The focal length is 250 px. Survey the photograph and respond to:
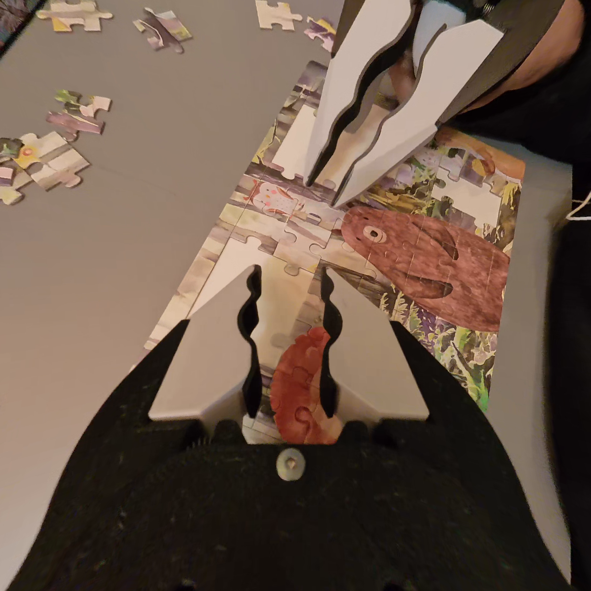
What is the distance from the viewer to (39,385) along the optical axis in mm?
132

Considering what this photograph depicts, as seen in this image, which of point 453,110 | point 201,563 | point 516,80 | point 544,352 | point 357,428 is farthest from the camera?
point 544,352

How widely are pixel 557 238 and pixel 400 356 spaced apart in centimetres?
24.3

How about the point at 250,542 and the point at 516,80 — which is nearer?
the point at 250,542

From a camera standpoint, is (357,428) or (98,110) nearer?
(357,428)

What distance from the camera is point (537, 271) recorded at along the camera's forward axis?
200 mm

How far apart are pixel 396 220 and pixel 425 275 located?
4.7 centimetres

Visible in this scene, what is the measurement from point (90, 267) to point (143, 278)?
0.102ft

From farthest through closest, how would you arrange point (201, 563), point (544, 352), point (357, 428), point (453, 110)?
point (544, 352) > point (453, 110) > point (357, 428) > point (201, 563)

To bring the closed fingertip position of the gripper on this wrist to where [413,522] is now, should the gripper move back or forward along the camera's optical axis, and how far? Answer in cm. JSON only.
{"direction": "back", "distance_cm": 11.0}

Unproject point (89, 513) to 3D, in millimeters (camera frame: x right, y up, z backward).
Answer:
(-39, -41, -47)

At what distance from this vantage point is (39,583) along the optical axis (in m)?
0.04

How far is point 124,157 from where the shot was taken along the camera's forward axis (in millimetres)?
171

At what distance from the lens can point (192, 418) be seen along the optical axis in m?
0.06

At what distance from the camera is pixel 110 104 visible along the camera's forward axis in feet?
0.59

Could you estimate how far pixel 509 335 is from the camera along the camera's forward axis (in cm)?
18.2

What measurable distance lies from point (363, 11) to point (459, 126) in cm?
15.3

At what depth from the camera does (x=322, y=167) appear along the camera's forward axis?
158mm

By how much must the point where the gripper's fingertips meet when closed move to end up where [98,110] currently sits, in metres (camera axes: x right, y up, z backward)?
(-0.140, 0.117, -0.024)

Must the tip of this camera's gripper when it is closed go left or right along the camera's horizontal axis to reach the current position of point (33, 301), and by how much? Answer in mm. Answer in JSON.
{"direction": "left", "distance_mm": 149}

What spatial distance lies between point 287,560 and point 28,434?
6.42 inches

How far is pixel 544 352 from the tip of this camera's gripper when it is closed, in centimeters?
19.5

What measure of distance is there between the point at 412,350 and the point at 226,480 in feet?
0.21

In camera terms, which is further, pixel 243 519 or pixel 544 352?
pixel 544 352

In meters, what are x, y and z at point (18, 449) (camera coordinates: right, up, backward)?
(-0.139, -0.077, -0.124)

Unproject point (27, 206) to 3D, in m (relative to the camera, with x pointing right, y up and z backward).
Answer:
(-0.165, 0.055, -0.153)

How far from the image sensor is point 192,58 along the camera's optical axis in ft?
0.66
